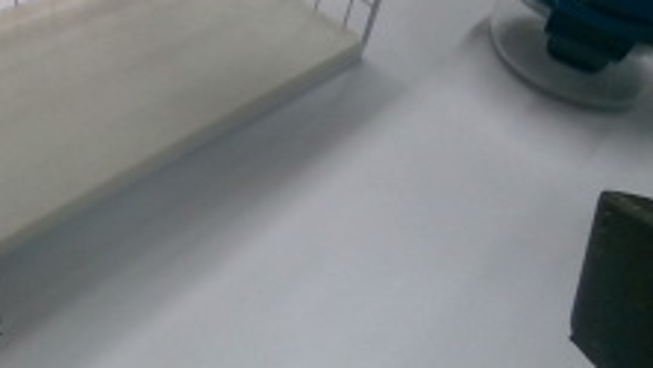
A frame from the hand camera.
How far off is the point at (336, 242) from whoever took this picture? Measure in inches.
12.8 inches
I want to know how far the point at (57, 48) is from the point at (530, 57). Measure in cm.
32.5 centimeters
